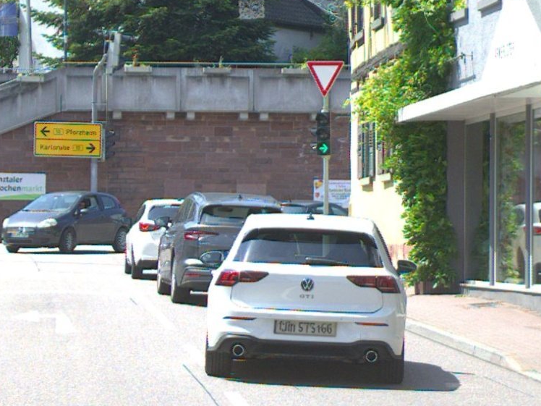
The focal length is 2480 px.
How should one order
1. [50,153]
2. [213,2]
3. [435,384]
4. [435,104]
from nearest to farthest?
[435,384]
[435,104]
[50,153]
[213,2]

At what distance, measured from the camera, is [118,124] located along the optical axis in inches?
2908

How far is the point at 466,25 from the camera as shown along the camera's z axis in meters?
36.9

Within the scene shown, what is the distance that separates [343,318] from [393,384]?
0.77 m

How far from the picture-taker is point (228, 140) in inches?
2951

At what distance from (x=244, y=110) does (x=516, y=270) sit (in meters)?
40.6

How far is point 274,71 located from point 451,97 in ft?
124

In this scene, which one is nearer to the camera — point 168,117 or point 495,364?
point 495,364

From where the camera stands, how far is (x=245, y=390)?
20.3 metres

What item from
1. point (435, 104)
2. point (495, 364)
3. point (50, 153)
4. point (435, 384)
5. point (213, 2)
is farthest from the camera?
point (213, 2)

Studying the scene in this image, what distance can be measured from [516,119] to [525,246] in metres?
2.97

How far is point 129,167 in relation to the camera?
74.6 metres

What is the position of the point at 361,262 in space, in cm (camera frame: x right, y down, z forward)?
(77, 50, 2091)

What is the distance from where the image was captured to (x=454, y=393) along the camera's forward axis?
2057cm

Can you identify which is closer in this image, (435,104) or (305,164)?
(435,104)

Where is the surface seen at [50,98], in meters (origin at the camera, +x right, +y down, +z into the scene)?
(-6.57, -3.12, 74.10)

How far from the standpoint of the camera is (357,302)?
20.9m

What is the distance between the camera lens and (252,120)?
246ft

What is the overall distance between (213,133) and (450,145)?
124 ft

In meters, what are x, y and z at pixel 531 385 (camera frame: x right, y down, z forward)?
(2.31, 1.60, 21.91)

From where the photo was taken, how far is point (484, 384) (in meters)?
21.7

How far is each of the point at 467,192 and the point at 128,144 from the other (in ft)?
122

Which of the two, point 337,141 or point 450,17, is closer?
point 450,17
